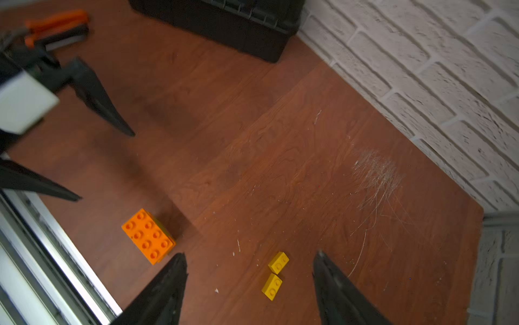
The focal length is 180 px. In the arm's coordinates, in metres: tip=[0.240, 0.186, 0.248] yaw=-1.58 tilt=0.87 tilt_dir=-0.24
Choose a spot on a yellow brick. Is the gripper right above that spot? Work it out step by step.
Yellow brick: pixel (272, 285)
Going straight down, the gripper lands at: (215, 244)
Gap right in the image ≈ 0.097 m
Gap up in the image ≈ -0.056 m
Image right, in the arm's axes = (cos(yaw), sin(yaw)) = (cos(-1.58), sin(-1.58)) = (-0.009, -1.000)
Image up, in the arm's axes = (-sin(yaw), cos(yaw)) = (1.000, -0.009)
Move = gap right × image right + gap up × image up = 0.097 × (-0.009, -1.000) + (-0.056) × (1.000, -0.009) = (-0.057, -0.096) m
Target = tip + move = (0.240, 0.186) + (-0.057, -0.096) = (0.183, 0.090) m
Length of the move = √((-0.057)² + (-0.096)²) = 0.112 m
Lined up (within 0.02 m)? 0.112 ≥ 0.02, so no
